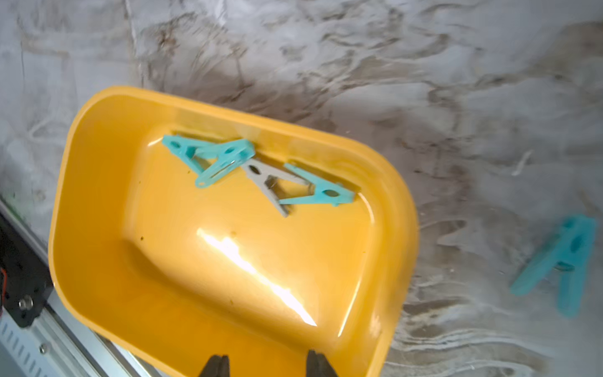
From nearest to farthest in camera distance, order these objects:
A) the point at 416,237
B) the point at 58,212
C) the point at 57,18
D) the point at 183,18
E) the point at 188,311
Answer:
the point at 416,237, the point at 58,212, the point at 188,311, the point at 183,18, the point at 57,18

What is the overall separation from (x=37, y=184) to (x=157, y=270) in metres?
0.179

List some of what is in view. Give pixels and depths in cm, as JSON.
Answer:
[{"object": "clothespins", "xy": [238, 150], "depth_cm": 20.9}, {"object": "storage box", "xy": [64, 220], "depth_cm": 19.6}]

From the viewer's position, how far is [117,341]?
18.1cm

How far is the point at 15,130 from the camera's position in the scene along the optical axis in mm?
289

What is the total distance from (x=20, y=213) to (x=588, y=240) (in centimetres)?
49.6

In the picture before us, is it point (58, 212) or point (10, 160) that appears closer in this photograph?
point (58, 212)

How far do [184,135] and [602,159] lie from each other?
28.7 centimetres

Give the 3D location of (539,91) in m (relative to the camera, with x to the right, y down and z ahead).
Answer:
(0.147, -0.055, 0.199)

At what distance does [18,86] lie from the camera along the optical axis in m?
0.290

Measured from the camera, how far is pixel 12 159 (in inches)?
11.39

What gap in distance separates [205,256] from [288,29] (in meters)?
0.188

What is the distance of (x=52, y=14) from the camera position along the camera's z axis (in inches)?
11.13

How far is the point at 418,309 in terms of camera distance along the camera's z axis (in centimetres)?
20.6

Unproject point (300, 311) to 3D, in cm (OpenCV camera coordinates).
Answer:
(-0.2, 9.1, 21.9)

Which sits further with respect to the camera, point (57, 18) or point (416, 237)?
point (57, 18)

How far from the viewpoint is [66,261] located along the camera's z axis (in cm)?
19.7

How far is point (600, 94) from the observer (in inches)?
7.61
